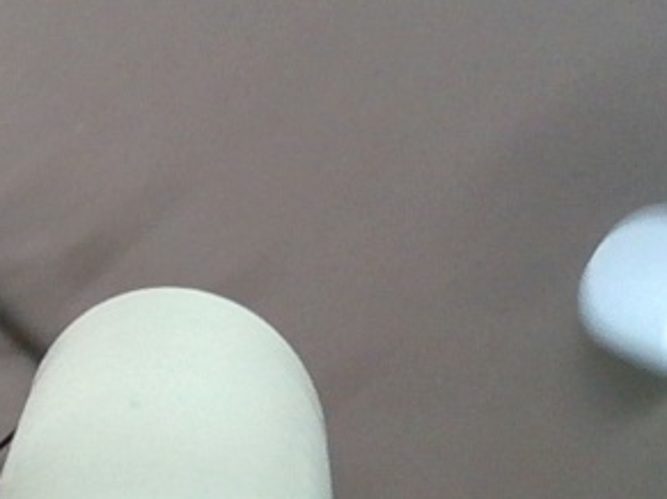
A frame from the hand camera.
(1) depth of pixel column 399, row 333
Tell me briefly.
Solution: Looks like 50.4 centimetres.
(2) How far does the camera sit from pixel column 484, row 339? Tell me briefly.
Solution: About 51.2 centimetres from the camera.
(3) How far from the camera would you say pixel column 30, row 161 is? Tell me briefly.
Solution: Estimated at 45.5 centimetres.
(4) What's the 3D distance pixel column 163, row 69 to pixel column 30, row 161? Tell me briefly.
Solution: Somewhere around 8.5 centimetres.
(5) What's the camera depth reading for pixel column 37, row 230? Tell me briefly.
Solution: Its depth is about 46.2 centimetres.
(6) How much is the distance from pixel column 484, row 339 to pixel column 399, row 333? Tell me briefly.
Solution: Around 4.8 centimetres, point to point.
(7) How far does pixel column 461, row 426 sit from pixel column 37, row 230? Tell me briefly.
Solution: Straight line: 26.4 centimetres.
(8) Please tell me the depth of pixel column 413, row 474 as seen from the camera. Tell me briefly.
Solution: I'd say 52.2 centimetres.
